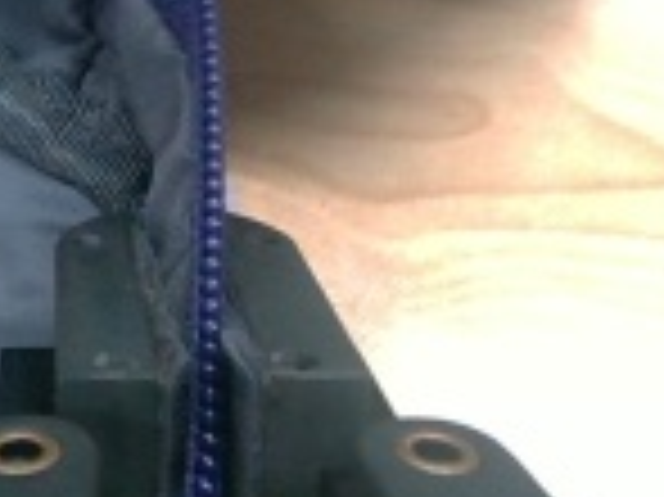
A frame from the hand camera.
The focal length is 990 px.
How much distance separates the camera from pixel (630, 327)? Measure in cm. -> Roughly 13.1 centimeters.
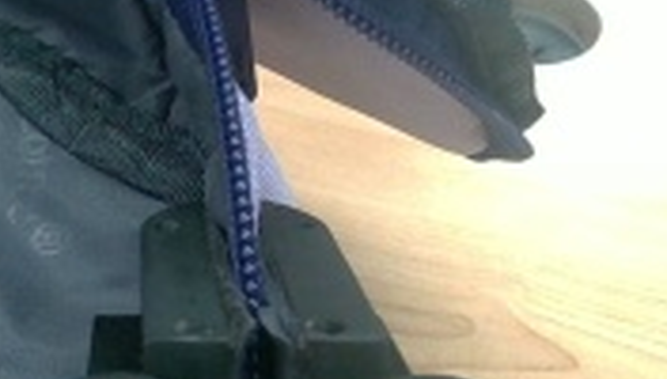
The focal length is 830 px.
How much distance separates the camera from pixel (471, 214)? Measure in cm. -> Roughly 25.1 centimeters.
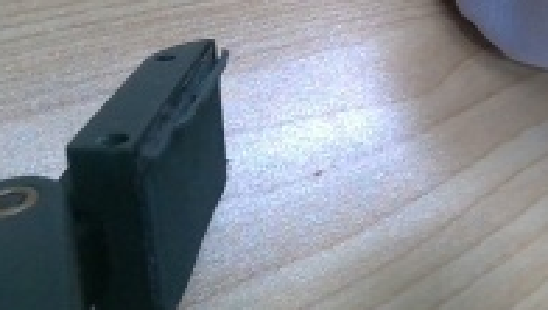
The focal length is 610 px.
How much distance separates the camera from pixel (174, 266)? Measure in cm. -> Roughly 8.1 centimeters.
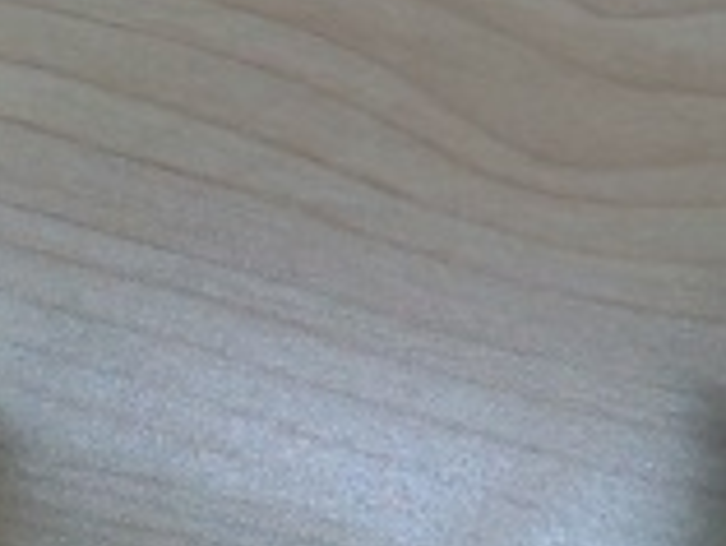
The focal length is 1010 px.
How much distance separates the camera from pixel (131, 117)? Measure in cm. -> Roughly 12.2 centimeters.
